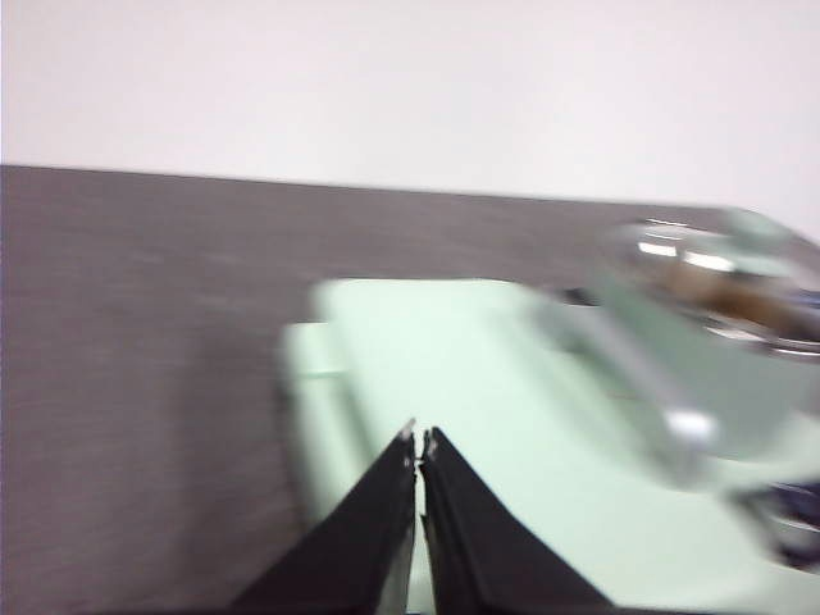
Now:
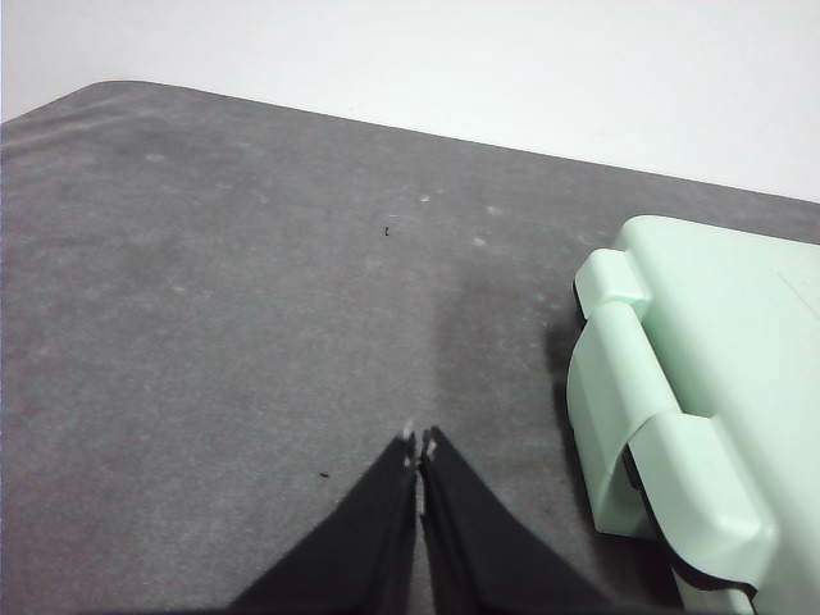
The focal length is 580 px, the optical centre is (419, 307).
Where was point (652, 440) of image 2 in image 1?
hidden
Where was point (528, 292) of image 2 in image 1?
[261, 348]
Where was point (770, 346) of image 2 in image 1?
[426, 401]
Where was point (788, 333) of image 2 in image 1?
[440, 384]
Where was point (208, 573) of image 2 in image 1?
out of view
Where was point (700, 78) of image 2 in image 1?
[396, 102]
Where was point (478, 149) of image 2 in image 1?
[202, 185]
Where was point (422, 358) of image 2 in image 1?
[156, 451]
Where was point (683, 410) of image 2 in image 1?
hidden
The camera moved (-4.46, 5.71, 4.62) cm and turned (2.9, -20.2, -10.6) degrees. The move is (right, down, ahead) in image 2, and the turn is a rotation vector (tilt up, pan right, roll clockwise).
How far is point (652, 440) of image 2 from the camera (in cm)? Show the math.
In image 1: hidden, so can't triangulate
Depth by eye ≈ 20.3 cm
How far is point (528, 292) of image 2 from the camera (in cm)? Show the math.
In image 1: (261, 348)
Lens distortion: small
With the camera's turn undone = (261, 348) rotated by (-2.9, 20.2, 10.6) degrees = (461, 366)
Disparity in y = 366 - 292 = 74 px
Pixels from centre = 366 - 307 = 59 px
Depth = (focal length * move down - pixels from centre * move ahead) / disparity = (580 * 5.71 - 59 * 4.62) / 74 = (3311.8 - 272.58) / 74 = 3039.22 / 74 = 41.1 cm
